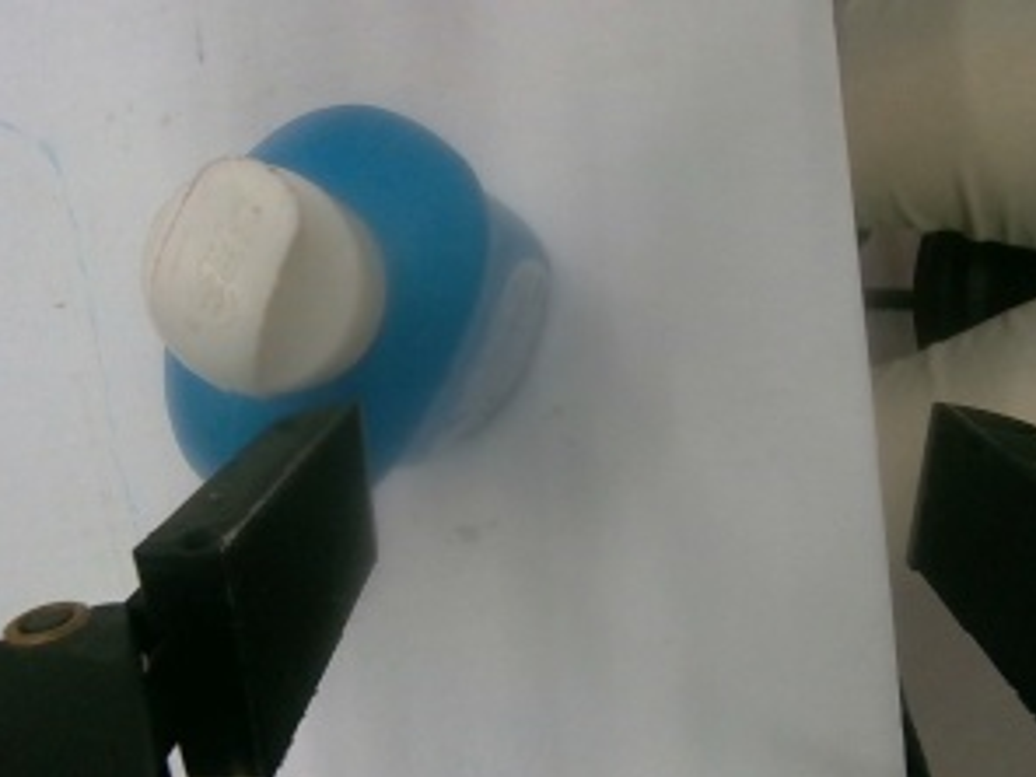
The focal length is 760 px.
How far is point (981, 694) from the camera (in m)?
0.925
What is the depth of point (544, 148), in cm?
28.6
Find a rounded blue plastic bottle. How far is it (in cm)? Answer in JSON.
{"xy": [428, 376], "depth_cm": 13.6}
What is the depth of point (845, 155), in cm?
28.3
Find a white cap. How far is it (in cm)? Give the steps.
Pixel: (264, 288)
Edges: (182, 360), (337, 204)
Span in the image = √((337 - 182)² + (360 - 204)²) = 220 px
True span ≈ 3.0 cm
Distance = focal length · true span / span in the image = 760 · 3.0 / 220 = 10.4 cm
